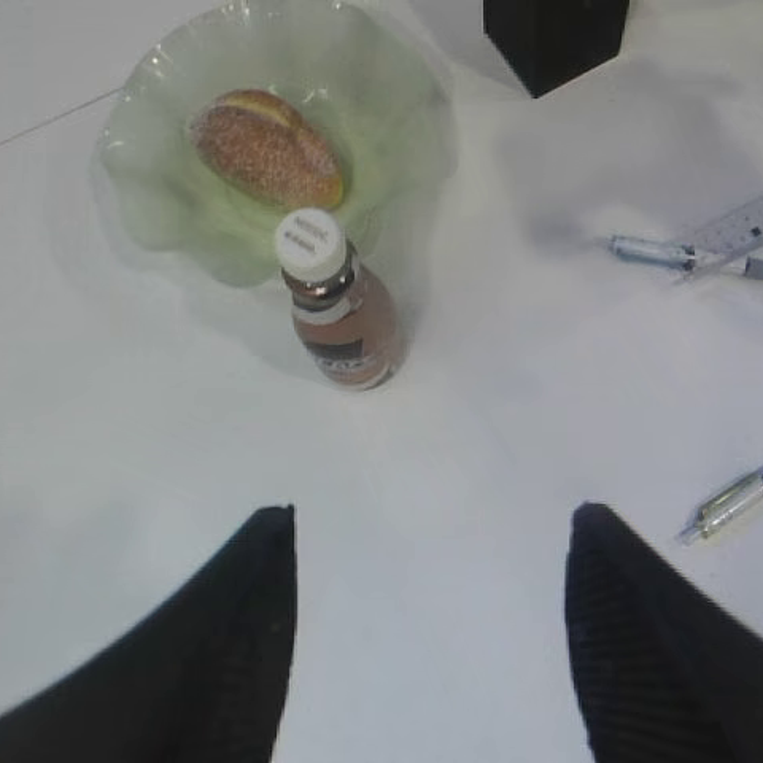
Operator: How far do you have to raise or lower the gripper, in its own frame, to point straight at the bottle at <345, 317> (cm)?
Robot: down by 5.1 centimetres
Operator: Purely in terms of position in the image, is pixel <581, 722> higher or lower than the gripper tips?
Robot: lower
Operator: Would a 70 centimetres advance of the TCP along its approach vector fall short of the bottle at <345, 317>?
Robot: no
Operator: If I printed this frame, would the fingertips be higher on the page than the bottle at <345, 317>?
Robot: no
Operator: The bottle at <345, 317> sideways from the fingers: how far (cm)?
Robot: left by 4.0 centimetres
